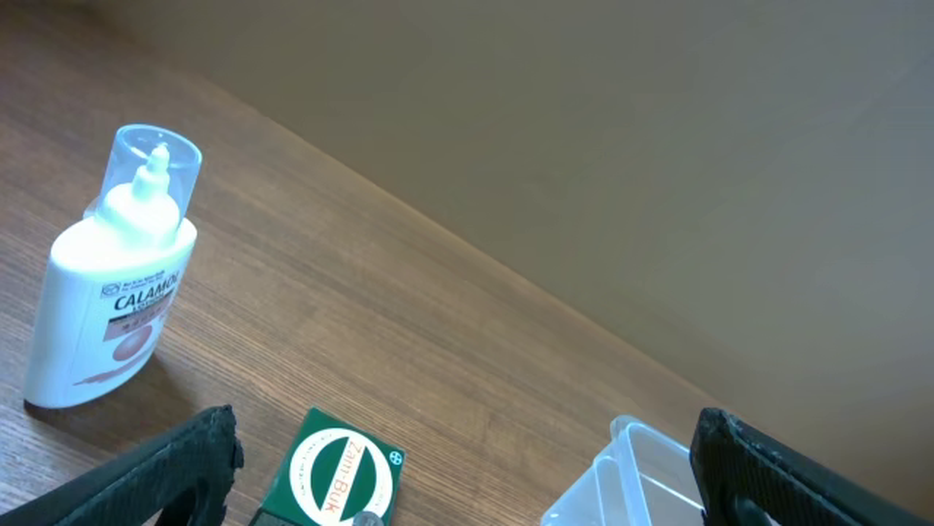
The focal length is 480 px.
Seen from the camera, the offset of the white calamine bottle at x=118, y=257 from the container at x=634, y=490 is 22 cm to the left, 12 cm up and 6 cm back.
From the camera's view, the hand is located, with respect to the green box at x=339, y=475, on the right.
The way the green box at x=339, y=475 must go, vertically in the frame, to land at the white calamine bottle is up.
